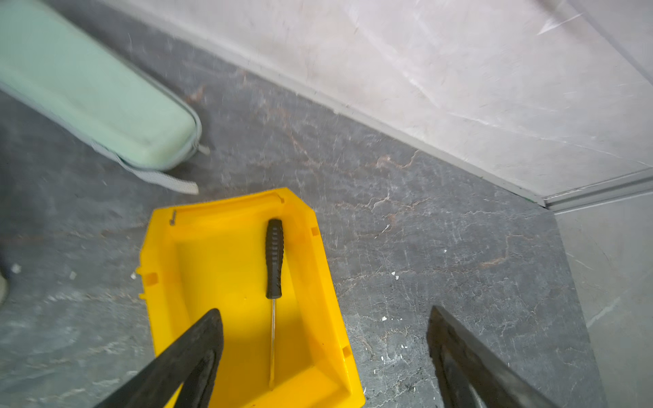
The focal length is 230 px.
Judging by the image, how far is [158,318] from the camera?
13.9cm

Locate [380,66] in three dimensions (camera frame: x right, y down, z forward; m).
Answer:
(0.079, -0.174, 0.332)

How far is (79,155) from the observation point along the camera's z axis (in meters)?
0.211

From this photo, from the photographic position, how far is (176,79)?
27.2 cm

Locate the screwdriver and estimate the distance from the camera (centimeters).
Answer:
[274,257], 23.5 centimeters

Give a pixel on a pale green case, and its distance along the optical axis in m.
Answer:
(88, 81), 0.197 m

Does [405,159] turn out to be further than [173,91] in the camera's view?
Yes

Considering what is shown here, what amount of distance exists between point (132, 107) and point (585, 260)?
83.8 centimetres

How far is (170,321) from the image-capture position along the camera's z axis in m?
0.141

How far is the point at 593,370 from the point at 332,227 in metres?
0.550

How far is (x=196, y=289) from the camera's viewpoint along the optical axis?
0.212 m

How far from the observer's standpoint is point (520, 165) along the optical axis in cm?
47.3

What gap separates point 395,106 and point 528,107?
201 millimetres

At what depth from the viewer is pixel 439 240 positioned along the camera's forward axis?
36.1 cm

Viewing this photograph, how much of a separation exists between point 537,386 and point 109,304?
0.553m

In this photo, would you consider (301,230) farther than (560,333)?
No

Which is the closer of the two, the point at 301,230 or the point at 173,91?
the point at 301,230

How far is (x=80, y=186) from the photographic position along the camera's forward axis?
204mm

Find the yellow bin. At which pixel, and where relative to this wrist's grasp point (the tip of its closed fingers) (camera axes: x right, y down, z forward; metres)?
(159, 282), offset (-0.105, 0.001, 0.050)

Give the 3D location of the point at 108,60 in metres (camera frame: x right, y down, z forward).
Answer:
(-0.202, -0.115, 0.210)
